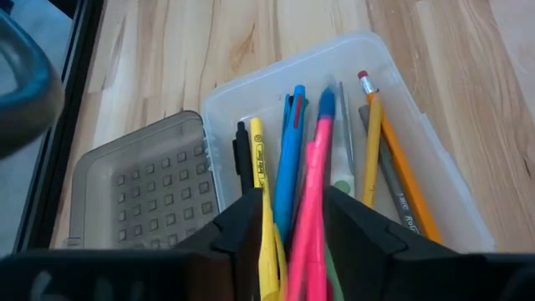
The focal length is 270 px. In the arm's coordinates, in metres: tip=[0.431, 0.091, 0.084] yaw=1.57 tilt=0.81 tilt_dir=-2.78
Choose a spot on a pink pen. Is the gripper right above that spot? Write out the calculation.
Pink pen: at (311, 210)
Where the gripper would land: (327, 226)
Offset right in the picture ~ -0.005 m
Offset up in the picture ~ 0.007 m
Picture right, in the arm's axes = (cos(yaw), sin(yaw)) = (cos(1.57), sin(1.57)) = (0.001, 1.000)
Picture up, in the arm's axes = (-sin(yaw), cos(yaw)) = (-1.000, 0.001)
Move = offset right * picture right + offset up * picture up = -0.005 * (0.001, 1.000) + 0.007 * (-1.000, 0.001) = (-0.007, -0.005) m
Goal = tip + move = (0.431, 0.091) + (-0.007, -0.005) = (0.424, 0.086) m
Length of the move = sqrt((-0.007)**2 + (-0.005)**2) = 0.009 m
Lined up (within 0.02 m)? 0.009 < 0.02, so yes
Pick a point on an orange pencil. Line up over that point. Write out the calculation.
Orange pencil: at (404, 165)
Where the gripper would land: (327, 226)
Offset right in the picture ~ 0.051 m
Offset up in the picture ~ 0.031 m
Picture right, in the arm's axes = (cos(yaw), sin(yaw)) = (cos(1.57), sin(1.57)) = (0.001, 1.000)
Picture up, in the arm's axes = (-sin(yaw), cos(yaw)) = (-1.000, 0.001)
Move = offset right * picture right + offset up * picture up = 0.051 * (0.001, 1.000) + 0.031 * (-1.000, 0.001) = (-0.031, 0.051) m
Goal = tip + move = (0.431, 0.091) + (-0.031, 0.051) = (0.400, 0.142) m
Length of the move = sqrt((-0.031)**2 + 0.051**2) = 0.060 m
Lined up before moving (within 0.02 m)? 0.060 >= 0.02, so no
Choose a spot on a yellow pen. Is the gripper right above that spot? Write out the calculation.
Yellow pen: at (260, 179)
Where the gripper would land: (327, 226)
Offset right in the picture ~ -0.039 m
Offset up in the picture ~ 0.030 m
Picture right, in the arm's axes = (cos(yaw), sin(yaw)) = (cos(1.57), sin(1.57)) = (0.001, 1.000)
Picture up, in the arm's axes = (-sin(yaw), cos(yaw)) = (-1.000, 0.001)
Move = offset right * picture right + offset up * picture up = -0.039 * (0.001, 1.000) + 0.030 * (-1.000, 0.001) = (-0.030, -0.039) m
Goal = tip + move = (0.431, 0.091) + (-0.030, -0.039) = (0.401, 0.052) m
Length of the move = sqrt((-0.030)**2 + (-0.039)**2) = 0.049 m
Lined up (within 0.02 m)? 0.049 >= 0.02, so no
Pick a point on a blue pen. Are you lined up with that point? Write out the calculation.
Blue pen: at (290, 159)
Where the gripper would land: (327, 226)
Offset right in the picture ~ -0.018 m
Offset up in the picture ~ 0.042 m
Picture right, in the arm's axes = (cos(yaw), sin(yaw)) = (cos(1.57), sin(1.57)) = (0.001, 1.000)
Picture up, in the arm's axes = (-sin(yaw), cos(yaw)) = (-1.000, 0.001)
Move = offset right * picture right + offset up * picture up = -0.018 * (0.001, 1.000) + 0.042 * (-1.000, 0.001) = (-0.042, -0.018) m
Goal = tip + move = (0.431, 0.091) + (-0.042, -0.018) = (0.389, 0.073) m
Length of the move = sqrt((-0.042)**2 + (-0.018)**2) = 0.046 m
Lined up (within 0.02 m)? 0.046 >= 0.02, so no
